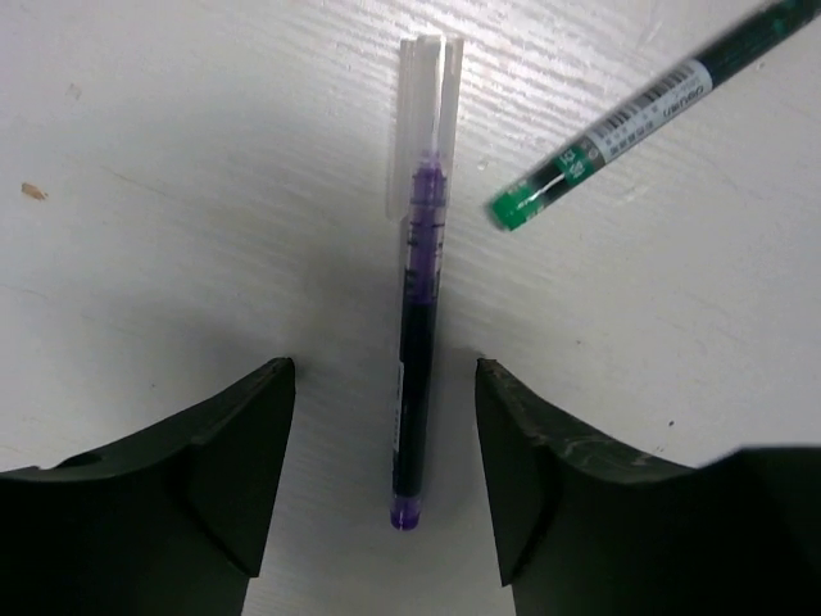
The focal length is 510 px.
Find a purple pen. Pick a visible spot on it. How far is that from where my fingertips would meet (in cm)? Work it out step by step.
Where the fingertips would meet: pixel (382, 369), depth ≈ 14.9 cm
Purple pen: pixel (431, 58), depth ≈ 12.5 cm
Forward = object depth − fingertip depth = 12.5 − 14.9 = -2.4 cm
Right of the fingertips ≈ 1.3 cm
Down from the fingertips ≈ -8.0 cm
Straight-line distance = √(forward² + right² + down²) = √((-2.4)² + 1.3² + (-8.0)²) = 8.5 cm
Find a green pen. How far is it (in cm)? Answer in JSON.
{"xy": [779, 19], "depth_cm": 11.9}
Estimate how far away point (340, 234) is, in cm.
13.9
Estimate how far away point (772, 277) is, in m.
0.144
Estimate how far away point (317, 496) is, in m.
0.165
